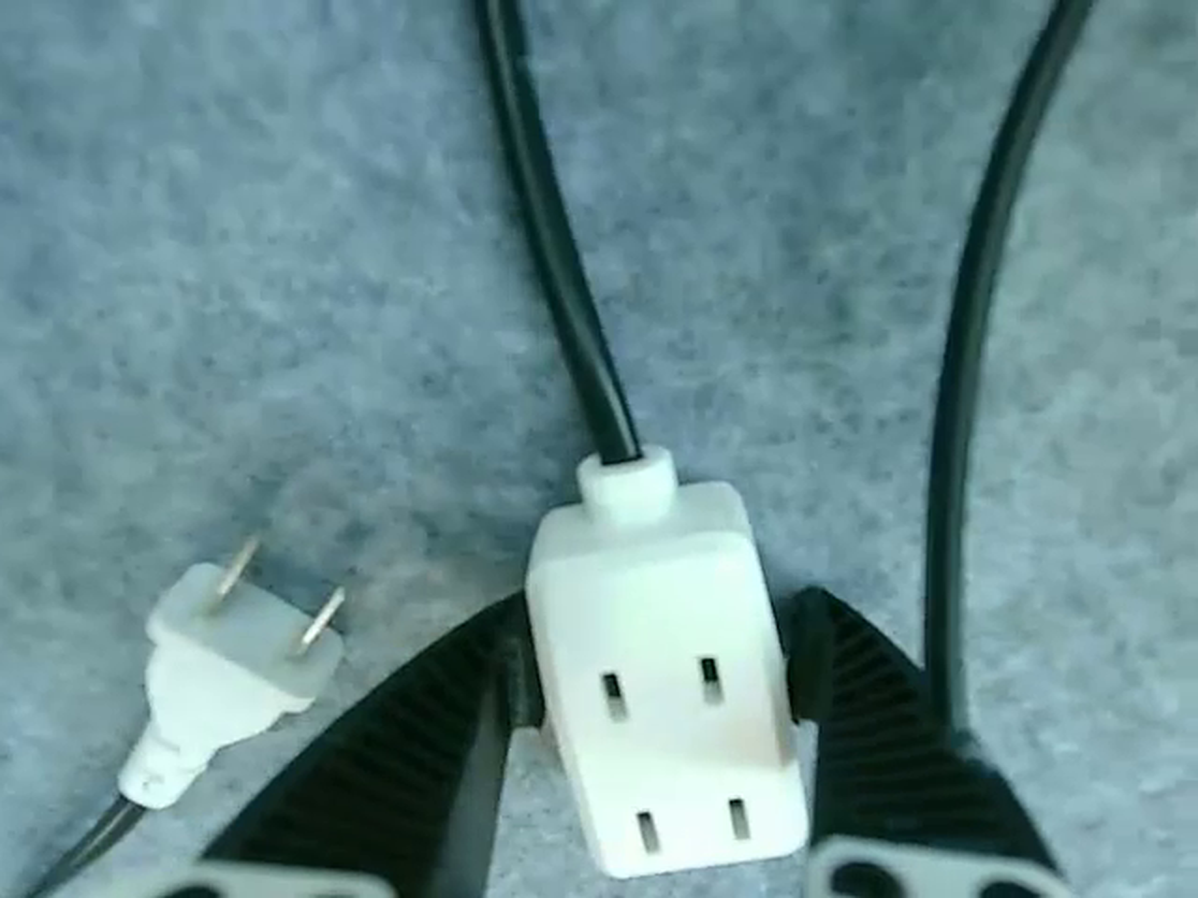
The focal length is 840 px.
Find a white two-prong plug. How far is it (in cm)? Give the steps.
Location: (238, 659)
Edges: (152, 612), (268, 727)
Apparent size = √((268 - 152)² + (727 - 612)²) = 163 px
Real size ≈ 2.3 cm
Depth = focal length × real size / apparent size = 840 × 2.3 / 163 = 11.9 cm
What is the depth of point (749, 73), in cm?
9.6
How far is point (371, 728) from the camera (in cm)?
9.4
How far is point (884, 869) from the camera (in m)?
0.08
